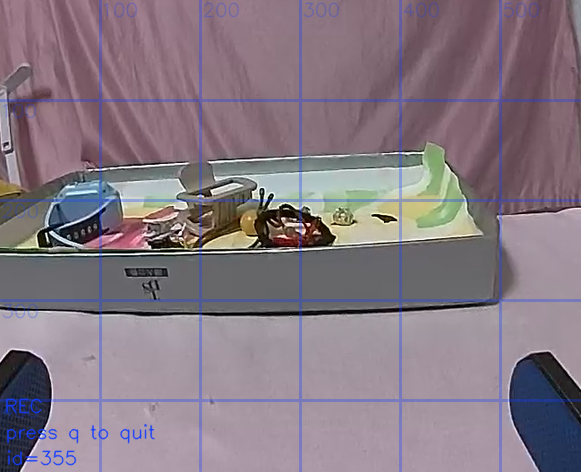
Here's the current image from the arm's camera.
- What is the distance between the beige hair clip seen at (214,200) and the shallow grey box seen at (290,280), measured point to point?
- 13.9 centimetres.
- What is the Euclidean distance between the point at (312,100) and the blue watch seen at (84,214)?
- 97.9 centimetres.
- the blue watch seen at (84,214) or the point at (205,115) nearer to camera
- The blue watch seen at (84,214).
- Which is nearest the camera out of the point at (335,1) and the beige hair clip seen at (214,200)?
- The beige hair clip seen at (214,200).
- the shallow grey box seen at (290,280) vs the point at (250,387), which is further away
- The shallow grey box seen at (290,280).
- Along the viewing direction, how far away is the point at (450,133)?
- 128.3 centimetres.
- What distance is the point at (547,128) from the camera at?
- 124.6 centimetres.
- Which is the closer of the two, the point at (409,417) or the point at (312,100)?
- The point at (409,417).
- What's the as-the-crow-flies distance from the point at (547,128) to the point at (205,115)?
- 86.4 centimetres.
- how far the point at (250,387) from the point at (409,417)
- 6.8 centimetres.
